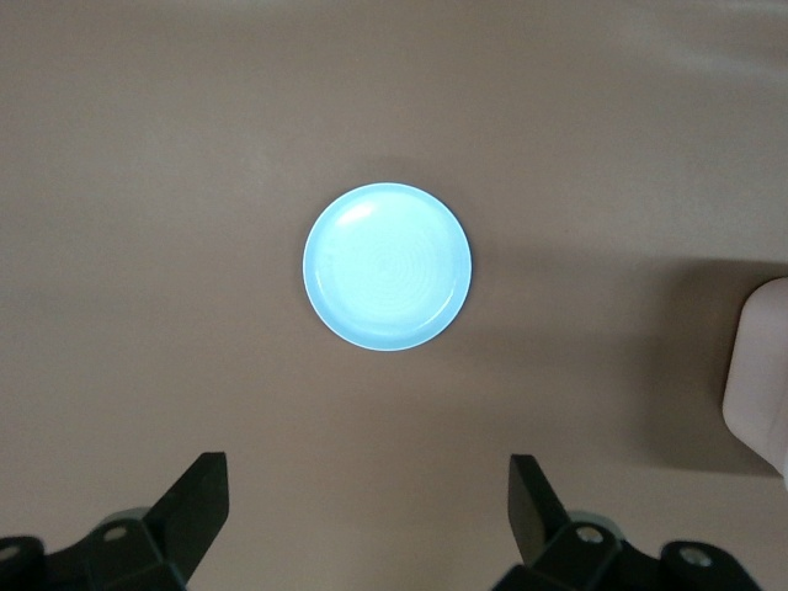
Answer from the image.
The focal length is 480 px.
Prompt: Let me know whether the light blue plate @ <387, 266> exceeds 81mm in width. Reply YES or NO.
Response: YES

